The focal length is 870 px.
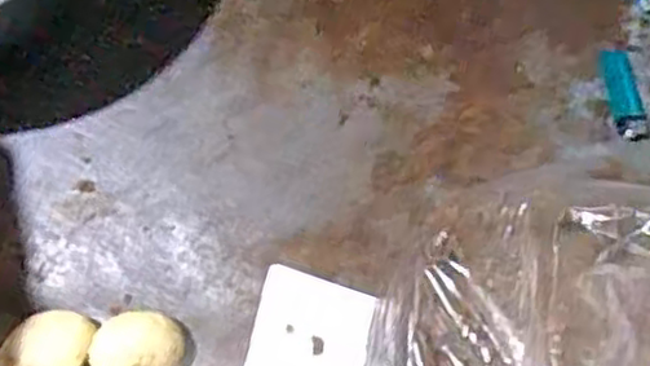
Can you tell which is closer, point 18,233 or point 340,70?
point 18,233

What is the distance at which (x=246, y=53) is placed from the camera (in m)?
0.715

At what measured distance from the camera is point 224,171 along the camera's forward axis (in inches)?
26.51

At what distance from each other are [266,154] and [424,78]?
15.2 centimetres

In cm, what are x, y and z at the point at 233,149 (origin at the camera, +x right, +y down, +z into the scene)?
(-7.2, -2.6, 68.0)

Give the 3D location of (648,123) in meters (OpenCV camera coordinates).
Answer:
(0.265, -0.049, 0.718)

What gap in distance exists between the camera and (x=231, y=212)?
66.4 centimetres

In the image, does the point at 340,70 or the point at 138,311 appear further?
the point at 340,70

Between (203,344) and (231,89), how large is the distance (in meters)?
0.205

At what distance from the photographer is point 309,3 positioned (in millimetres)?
752

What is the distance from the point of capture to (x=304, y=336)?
0.624 meters

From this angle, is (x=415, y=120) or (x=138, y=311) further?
(x=415, y=120)

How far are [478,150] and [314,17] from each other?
18.2cm

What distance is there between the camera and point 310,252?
65.9 cm

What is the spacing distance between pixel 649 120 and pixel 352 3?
0.269 m

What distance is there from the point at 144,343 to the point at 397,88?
0.291 m

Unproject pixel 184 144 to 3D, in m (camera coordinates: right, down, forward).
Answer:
(-0.110, -0.030, 0.675)

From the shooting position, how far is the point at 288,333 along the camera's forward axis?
62.3 centimetres

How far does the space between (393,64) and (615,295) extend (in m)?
0.367

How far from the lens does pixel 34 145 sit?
26.16 inches

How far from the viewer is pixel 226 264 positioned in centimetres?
65.3
